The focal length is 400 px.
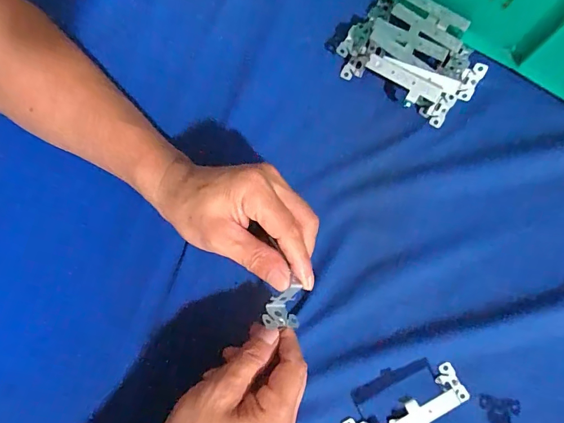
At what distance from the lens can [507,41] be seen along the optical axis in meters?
0.401

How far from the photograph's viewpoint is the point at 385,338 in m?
0.341

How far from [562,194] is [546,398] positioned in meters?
0.176

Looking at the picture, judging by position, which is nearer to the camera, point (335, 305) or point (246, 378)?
point (246, 378)

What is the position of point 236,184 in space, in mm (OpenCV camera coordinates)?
(-31, -18, 273)

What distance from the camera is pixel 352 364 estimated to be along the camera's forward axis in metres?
0.334

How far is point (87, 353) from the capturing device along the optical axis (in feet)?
1.121

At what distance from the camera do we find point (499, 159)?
38.4 centimetres

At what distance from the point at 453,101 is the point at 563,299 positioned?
0.644 ft

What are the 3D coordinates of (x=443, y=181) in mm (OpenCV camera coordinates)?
(144, -26, 374)

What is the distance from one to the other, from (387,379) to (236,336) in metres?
0.131

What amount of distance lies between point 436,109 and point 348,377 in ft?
0.840

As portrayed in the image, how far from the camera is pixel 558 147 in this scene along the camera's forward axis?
0.390m

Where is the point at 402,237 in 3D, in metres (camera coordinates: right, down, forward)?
(0.103, 0.024, 0.355)

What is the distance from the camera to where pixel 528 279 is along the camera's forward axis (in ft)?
1.151

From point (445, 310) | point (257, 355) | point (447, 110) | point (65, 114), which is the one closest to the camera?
point (257, 355)

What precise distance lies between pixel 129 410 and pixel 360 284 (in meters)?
0.220

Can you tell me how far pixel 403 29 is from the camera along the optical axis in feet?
1.246

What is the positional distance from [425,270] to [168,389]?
240 millimetres

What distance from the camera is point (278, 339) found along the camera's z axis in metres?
0.293

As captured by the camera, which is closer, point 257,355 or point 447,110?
point 257,355

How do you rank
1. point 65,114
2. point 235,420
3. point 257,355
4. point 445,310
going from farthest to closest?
point 445,310 → point 65,114 → point 257,355 → point 235,420

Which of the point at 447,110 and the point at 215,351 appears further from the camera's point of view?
the point at 447,110
